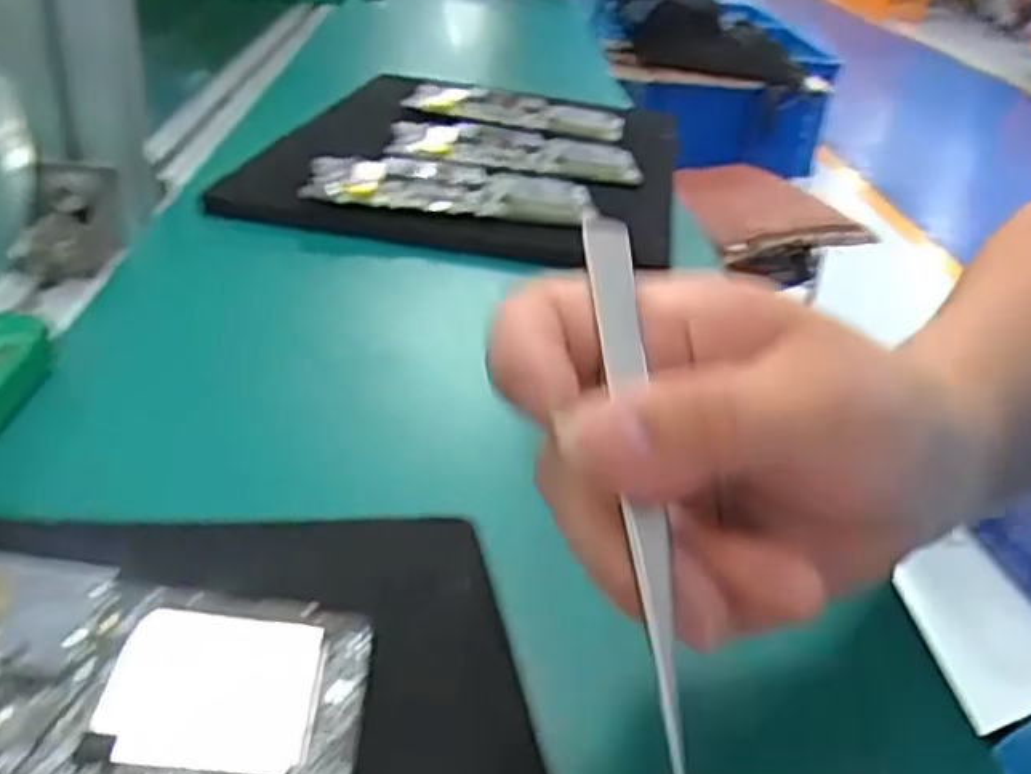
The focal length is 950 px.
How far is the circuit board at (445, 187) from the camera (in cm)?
53.0
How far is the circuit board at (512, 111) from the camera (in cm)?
69.5
